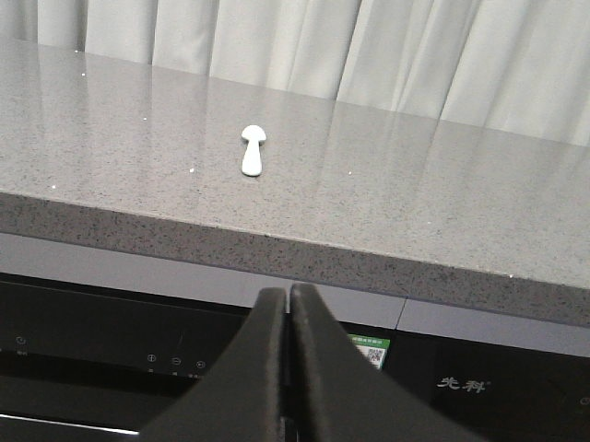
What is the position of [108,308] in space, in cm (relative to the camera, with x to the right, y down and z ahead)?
(-16.3, 9.9, 43.2)

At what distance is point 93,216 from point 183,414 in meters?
0.351

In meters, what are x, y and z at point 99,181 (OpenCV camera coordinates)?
(-0.168, -0.019, 0.421)

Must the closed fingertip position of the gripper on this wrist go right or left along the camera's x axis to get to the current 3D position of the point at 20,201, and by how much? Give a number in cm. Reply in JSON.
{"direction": "left", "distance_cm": 21.5}

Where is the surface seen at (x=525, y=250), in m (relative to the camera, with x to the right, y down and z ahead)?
(0.236, 0.047, 0.452)

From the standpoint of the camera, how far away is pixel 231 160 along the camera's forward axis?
53.4cm

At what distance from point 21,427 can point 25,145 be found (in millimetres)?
279

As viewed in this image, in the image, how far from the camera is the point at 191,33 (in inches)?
36.52

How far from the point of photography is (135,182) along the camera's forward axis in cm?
43.2

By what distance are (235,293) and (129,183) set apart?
142 millimetres

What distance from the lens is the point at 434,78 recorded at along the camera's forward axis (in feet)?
3.141

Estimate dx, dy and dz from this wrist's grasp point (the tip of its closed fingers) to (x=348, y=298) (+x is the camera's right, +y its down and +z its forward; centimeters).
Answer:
(6.0, 5.9, 30.4)

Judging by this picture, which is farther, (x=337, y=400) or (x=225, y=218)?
(x=225, y=218)

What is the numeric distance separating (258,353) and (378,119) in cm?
83.6

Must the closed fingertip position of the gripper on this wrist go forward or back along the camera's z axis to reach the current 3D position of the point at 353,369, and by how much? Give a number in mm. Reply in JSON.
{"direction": "back", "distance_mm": 41}

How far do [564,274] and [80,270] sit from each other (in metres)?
0.436

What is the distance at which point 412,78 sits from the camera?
95.2cm

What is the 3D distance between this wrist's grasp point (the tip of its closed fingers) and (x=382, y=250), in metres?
0.293

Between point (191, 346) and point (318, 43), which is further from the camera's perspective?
point (318, 43)

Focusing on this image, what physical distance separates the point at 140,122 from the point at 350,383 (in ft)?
1.882

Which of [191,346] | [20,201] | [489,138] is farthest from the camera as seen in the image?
[489,138]

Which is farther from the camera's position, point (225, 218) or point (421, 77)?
point (421, 77)

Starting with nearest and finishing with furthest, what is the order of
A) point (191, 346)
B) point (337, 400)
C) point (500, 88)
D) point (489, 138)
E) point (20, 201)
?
point (337, 400) < point (20, 201) < point (191, 346) < point (489, 138) < point (500, 88)

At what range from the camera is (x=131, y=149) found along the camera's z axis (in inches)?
20.01

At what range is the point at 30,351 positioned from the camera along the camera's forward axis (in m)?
0.454

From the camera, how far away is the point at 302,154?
0.605 m

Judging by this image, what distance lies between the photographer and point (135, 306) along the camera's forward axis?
1.415ft
